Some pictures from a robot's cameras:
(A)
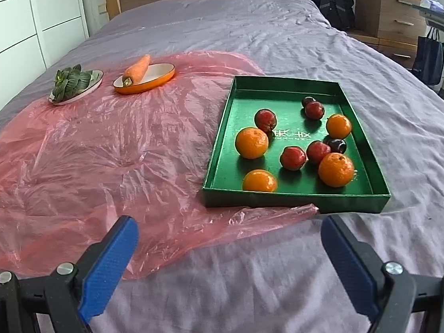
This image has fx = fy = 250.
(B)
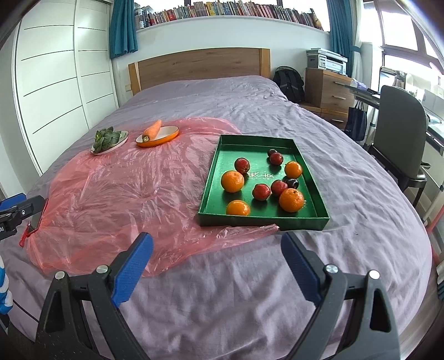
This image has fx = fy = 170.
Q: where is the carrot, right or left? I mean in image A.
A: left
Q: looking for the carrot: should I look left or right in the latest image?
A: left
